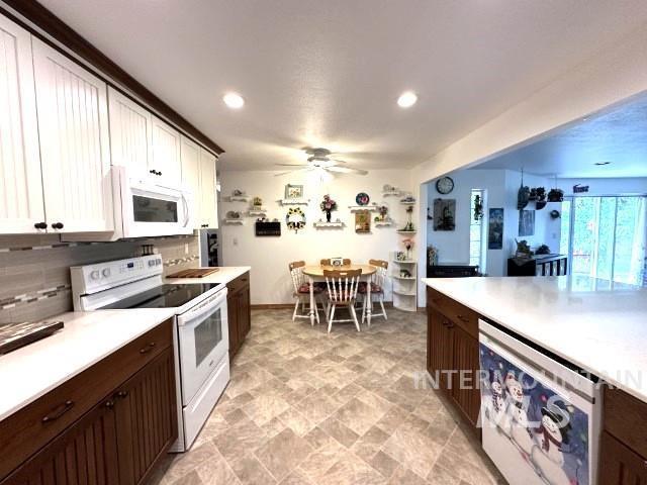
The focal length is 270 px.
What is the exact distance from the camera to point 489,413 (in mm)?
1450

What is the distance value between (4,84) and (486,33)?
2.06 meters

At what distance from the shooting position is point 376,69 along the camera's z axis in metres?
1.57

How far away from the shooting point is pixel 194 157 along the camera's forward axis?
2676mm

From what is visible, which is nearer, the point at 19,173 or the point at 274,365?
the point at 19,173

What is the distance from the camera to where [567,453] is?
3.33ft

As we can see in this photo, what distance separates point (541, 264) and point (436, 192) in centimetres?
219

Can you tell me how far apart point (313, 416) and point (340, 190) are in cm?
327

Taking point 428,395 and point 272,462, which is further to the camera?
point 428,395

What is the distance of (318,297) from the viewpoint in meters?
4.45

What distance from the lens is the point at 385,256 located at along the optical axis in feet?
14.8

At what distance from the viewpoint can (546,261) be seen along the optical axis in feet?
15.4

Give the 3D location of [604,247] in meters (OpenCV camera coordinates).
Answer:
(5.99, 0.10, 5.74)

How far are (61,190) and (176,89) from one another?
983 millimetres

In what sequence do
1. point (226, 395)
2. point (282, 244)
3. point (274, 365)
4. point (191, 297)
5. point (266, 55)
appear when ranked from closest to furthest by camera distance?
point (266, 55)
point (191, 297)
point (226, 395)
point (274, 365)
point (282, 244)

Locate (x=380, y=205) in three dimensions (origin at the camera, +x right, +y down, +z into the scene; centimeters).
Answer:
(95, -61, 445)

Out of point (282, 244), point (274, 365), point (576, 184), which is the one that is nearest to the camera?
point (274, 365)

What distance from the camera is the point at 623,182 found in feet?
18.4

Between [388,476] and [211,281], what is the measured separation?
190 cm

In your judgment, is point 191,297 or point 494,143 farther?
point 494,143

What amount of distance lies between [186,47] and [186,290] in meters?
1.58

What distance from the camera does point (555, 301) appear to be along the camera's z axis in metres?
1.58

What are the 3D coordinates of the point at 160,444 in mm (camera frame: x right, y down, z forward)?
(-882, 1090, 1451)
